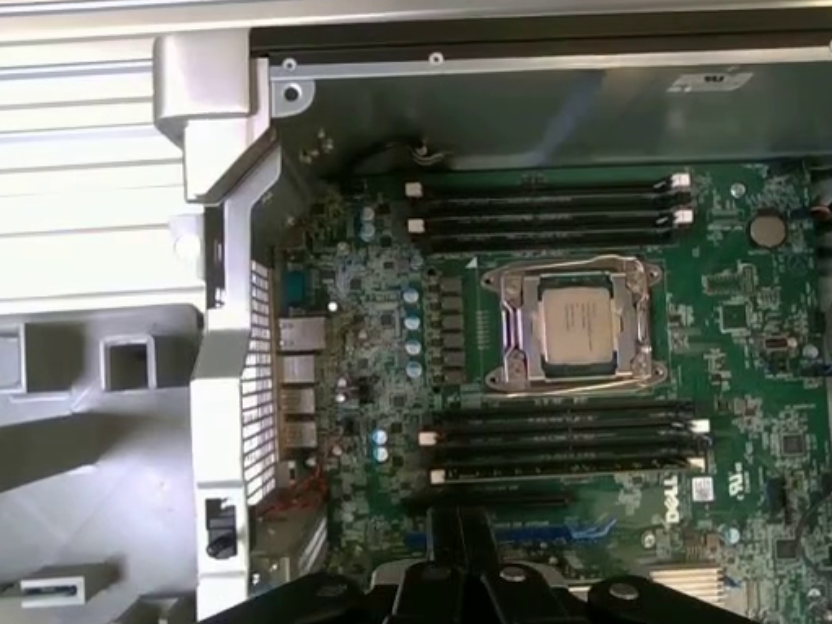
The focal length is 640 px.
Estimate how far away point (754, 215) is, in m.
0.362
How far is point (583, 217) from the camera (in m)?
0.364
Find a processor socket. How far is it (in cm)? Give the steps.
Location: (577, 315)
Edges: (502, 330), (648, 321)
Size in the image = √((648 − 502)² + (330 − 321)²) = 146 px
True size ≈ 8.2 cm
Depth = focal length × true size ÷ size in the image = 640 × 8.2 ÷ 146 = 35.9 cm
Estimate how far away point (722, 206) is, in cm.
36.3
